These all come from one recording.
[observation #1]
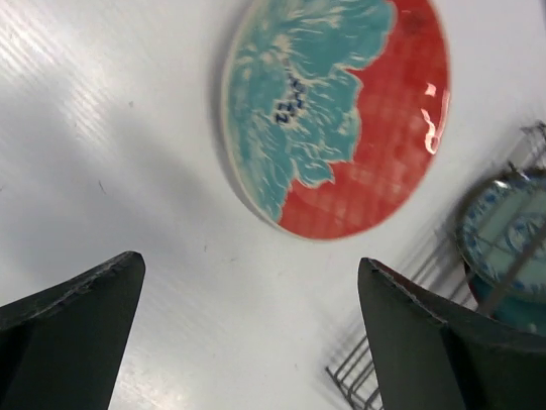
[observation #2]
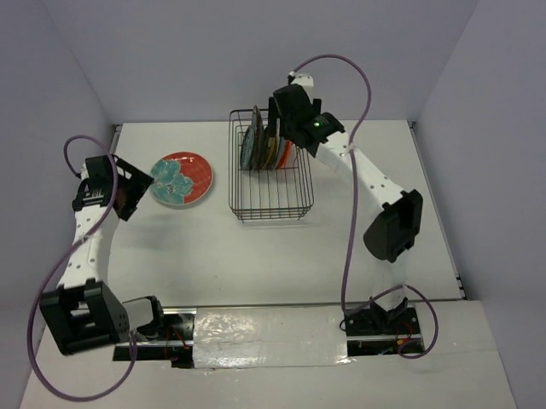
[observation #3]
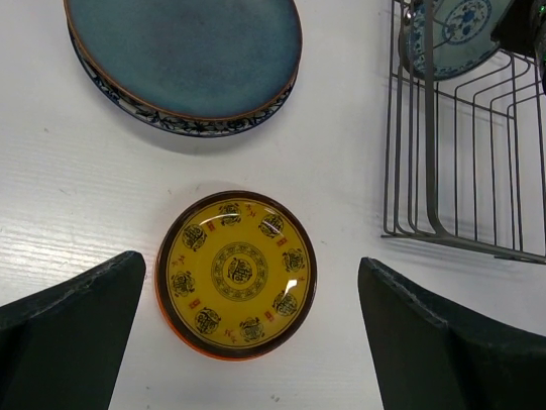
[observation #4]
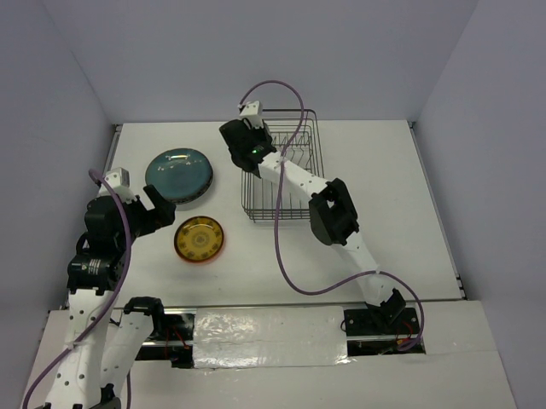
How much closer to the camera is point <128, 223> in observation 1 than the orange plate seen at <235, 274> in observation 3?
9.2 cm
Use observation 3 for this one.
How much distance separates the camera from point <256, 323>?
36.1 cm
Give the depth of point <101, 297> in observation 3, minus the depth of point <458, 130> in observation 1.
-30.3 cm
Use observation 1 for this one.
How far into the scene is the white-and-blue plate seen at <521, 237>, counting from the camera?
40.7 cm
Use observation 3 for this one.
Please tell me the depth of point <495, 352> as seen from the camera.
6.1 cm
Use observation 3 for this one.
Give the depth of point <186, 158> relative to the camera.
37.9 cm
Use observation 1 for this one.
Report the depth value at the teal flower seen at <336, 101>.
32.1 cm
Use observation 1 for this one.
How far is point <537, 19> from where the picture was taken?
43.6 cm
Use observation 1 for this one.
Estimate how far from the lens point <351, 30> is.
31.0 cm
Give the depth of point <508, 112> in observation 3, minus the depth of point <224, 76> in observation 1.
30.6 cm
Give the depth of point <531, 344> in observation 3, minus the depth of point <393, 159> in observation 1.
-28.9 cm
